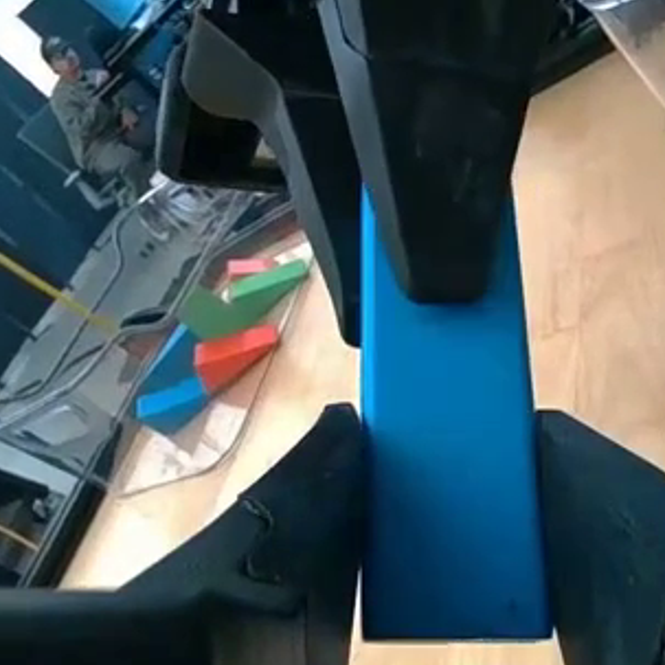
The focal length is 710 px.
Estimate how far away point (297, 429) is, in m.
0.42
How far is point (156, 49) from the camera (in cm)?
429.8
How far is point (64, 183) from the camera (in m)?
4.25
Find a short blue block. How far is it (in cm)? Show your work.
Location: (453, 560)
Edges: (363, 416), (532, 416)
Size in pixels = 532 - 363 = 169 px
True size ≈ 2.3 cm
Distance = focal length × true size / size in pixels = 710 × 2.3 / 169 = 9.7 cm
